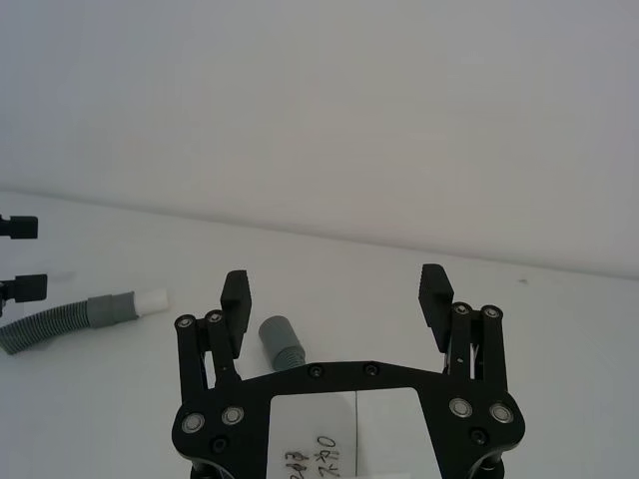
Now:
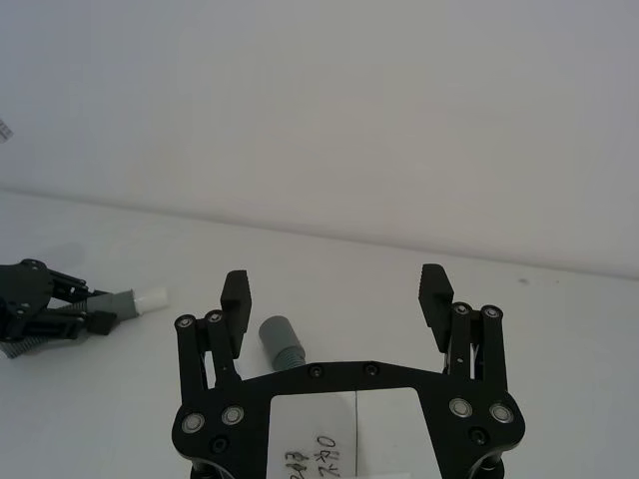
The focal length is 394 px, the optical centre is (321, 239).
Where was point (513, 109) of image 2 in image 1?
[512, 108]
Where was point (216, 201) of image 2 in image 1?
[215, 201]
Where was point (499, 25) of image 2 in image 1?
[498, 25]
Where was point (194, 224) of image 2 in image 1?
[193, 224]
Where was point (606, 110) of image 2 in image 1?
[605, 109]
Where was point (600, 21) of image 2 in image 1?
[599, 20]
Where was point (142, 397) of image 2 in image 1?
[142, 398]
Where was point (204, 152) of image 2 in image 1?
[203, 152]
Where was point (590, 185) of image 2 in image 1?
[590, 184]
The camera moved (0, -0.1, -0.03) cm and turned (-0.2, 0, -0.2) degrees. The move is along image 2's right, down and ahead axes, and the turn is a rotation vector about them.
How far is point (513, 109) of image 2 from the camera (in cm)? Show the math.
In image 1: (512, 108)
Lens distortion: small
Corrected for the turn = (512, 108) rotated by (0.2, 0, 0.2) degrees = (513, 107)
Disparity in y = 107 - 109 = -2 px, too small to triangulate
Depth by eye ≈ 36.6 cm
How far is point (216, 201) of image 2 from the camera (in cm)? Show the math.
In image 1: (215, 201)
Lens distortion: small
Corrected for the turn = (215, 201) rotated by (0.2, 0, 0.2) degrees = (215, 199)
Disparity in y = 199 - 201 = -2 px, too small to triangulate
Depth by eye ≈ 48.2 cm
